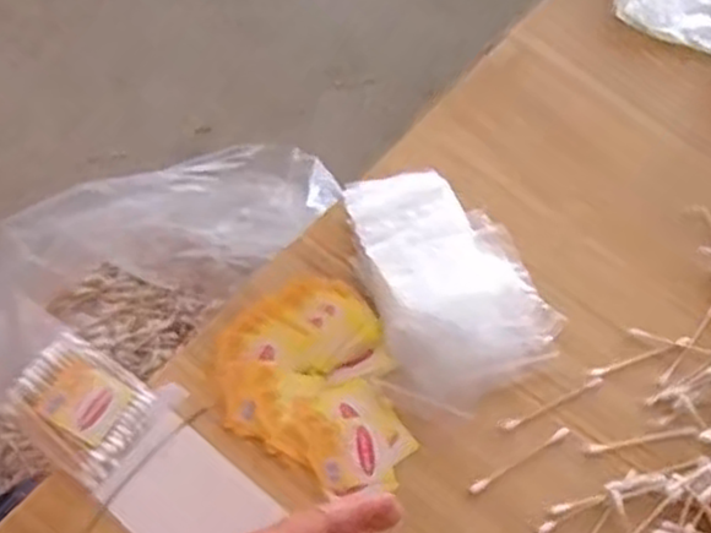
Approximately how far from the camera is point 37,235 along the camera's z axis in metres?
0.891

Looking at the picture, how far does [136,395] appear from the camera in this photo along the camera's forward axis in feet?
1.643

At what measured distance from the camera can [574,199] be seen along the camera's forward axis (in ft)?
2.050

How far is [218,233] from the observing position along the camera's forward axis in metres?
0.919

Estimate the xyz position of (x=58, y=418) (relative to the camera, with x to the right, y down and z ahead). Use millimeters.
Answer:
(-164, 84, 491)

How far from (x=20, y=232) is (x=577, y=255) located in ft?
1.847

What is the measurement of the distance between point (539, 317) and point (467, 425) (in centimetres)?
8.3

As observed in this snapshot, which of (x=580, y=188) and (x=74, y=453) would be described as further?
(x=580, y=188)

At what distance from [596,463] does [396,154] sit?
0.248m

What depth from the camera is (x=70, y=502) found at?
475 millimetres

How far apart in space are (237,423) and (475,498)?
0.138 m

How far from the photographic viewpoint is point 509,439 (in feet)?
1.656

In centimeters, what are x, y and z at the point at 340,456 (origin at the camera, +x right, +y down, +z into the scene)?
(-0.8, 10.6, 49.6)

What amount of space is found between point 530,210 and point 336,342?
188mm

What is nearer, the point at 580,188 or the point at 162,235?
the point at 580,188

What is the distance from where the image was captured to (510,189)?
62.3 cm

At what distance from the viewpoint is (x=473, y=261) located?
1.775 feet

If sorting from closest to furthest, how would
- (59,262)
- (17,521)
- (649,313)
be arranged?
(17,521) < (649,313) < (59,262)

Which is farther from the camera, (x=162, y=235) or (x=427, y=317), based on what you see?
(x=162, y=235)

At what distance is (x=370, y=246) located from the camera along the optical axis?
1.759 feet

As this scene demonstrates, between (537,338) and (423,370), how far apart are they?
73mm

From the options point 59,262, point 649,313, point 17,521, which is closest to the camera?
point 17,521

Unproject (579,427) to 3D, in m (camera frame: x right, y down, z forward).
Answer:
(0.129, 0.093, 0.514)
